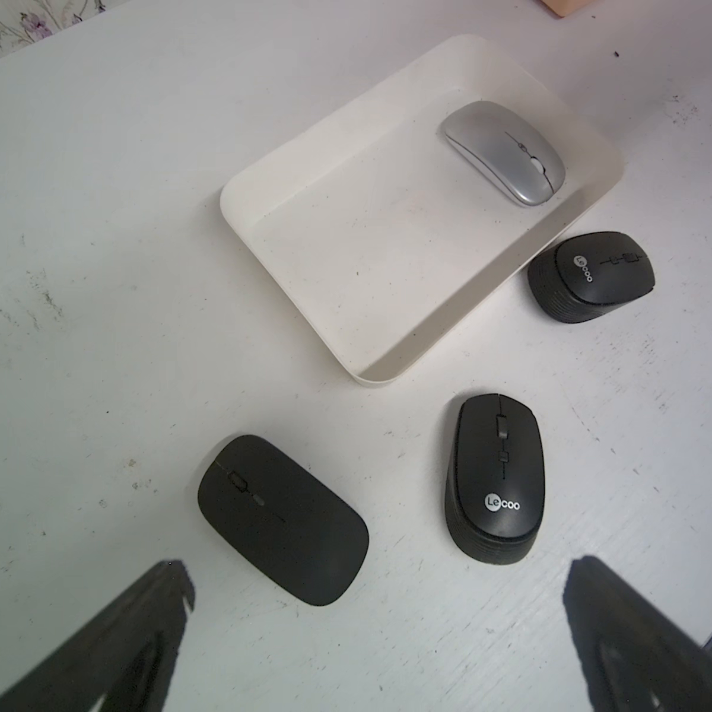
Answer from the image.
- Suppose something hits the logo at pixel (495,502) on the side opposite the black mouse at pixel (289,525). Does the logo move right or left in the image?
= left
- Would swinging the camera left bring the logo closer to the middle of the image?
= no
